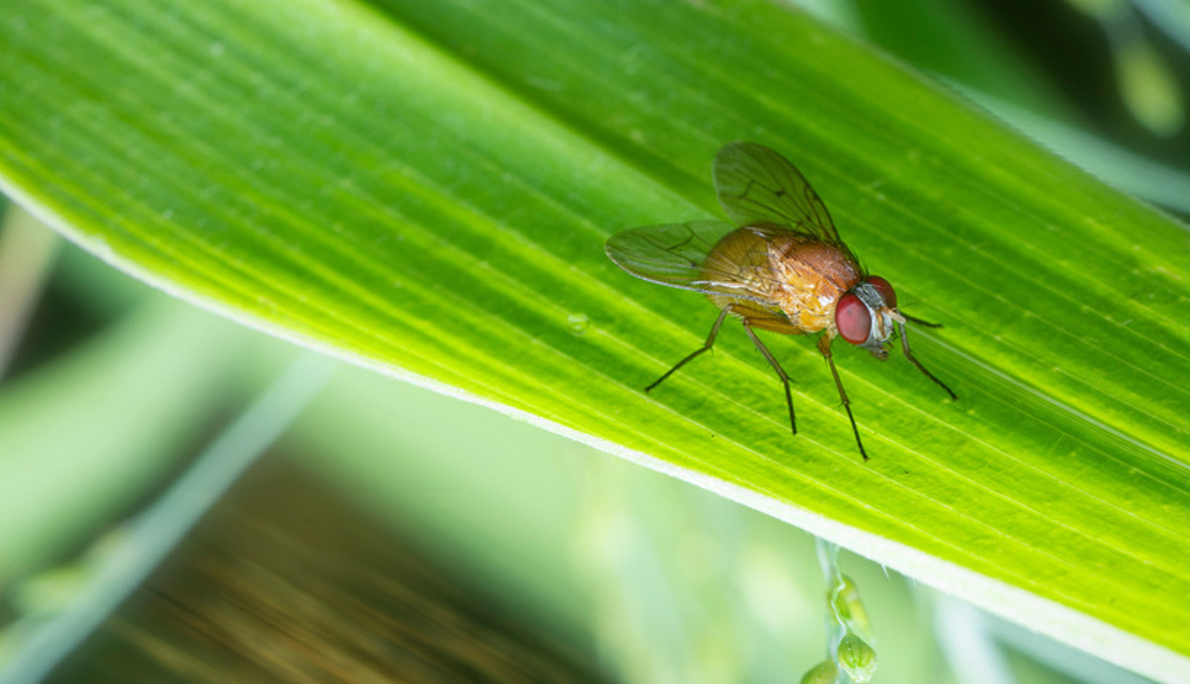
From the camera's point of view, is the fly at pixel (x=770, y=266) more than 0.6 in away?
Yes.

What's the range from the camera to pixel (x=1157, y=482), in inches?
1.0 in.

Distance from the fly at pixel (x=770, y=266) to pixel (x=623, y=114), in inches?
0.3 in.

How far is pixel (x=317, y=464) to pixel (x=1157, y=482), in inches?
1.1 in.

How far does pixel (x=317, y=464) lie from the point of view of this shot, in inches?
1.6 in.

